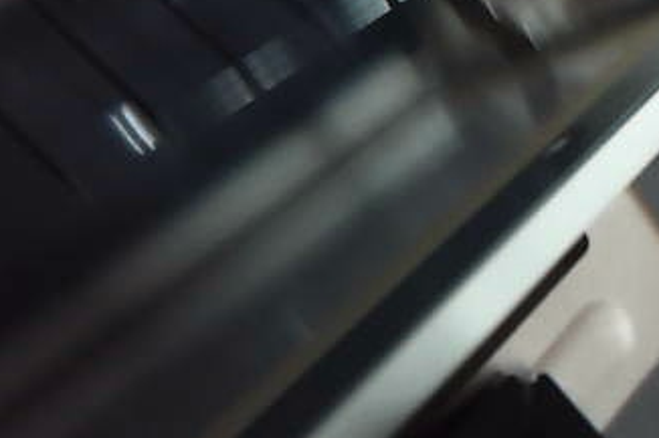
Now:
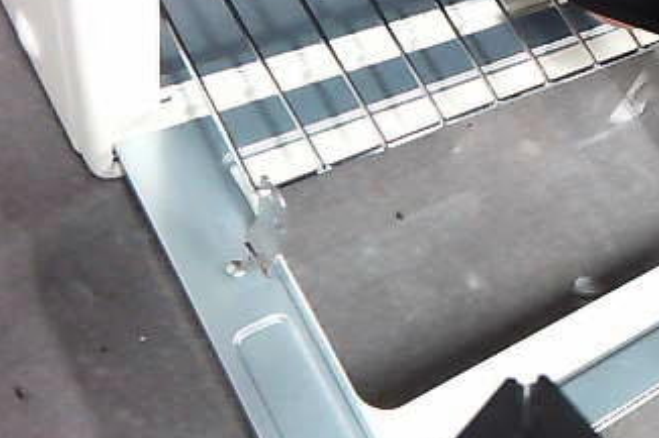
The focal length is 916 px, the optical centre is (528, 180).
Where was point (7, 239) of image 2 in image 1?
out of view
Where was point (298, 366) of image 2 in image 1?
out of view
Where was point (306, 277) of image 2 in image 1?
out of view
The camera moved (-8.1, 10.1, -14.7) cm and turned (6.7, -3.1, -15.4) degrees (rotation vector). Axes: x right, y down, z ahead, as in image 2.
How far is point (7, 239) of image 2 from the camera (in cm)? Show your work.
In image 1: out of view, so can't triangulate
Depth by eye ≈ 32.5 cm
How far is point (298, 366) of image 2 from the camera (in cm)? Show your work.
In image 1: out of view, so can't triangulate
Depth by eye ≈ 31.8 cm
